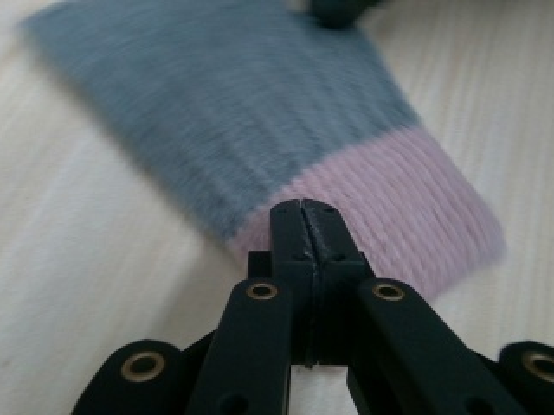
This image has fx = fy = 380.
What's the camera depth reading for point 35,204? -> Point 35,204 has a depth from the camera of 0.113 metres.
I want to know how far point 40,197 is from the camera. -> From the viewpoint of this photo, point 40,197 is 0.114 metres away.
How far away from the viewer does point 357,68 sit? -> The camera sees point 357,68 at a depth of 0.153 metres.
How far is point 523,47 from where the picture was taken? -> Point 523,47 has a depth from the camera of 0.181 metres.
Out of point 440,116 and point 302,312, which one is the farther away? -> From the camera's viewpoint, the farther of point 440,116 and point 302,312 is point 440,116.
Kindly provide the distance between point 357,68 and point 521,267. -> The segment joining point 357,68 and point 521,267 has a length of 0.100 metres.
Quick one: depth of point 521,267? -> The camera is separated from point 521,267 by 0.143 metres.
What is the true 3D distance from point 40,197 to point 523,47? -> Point 40,197 and point 523,47 are 0.216 metres apart.
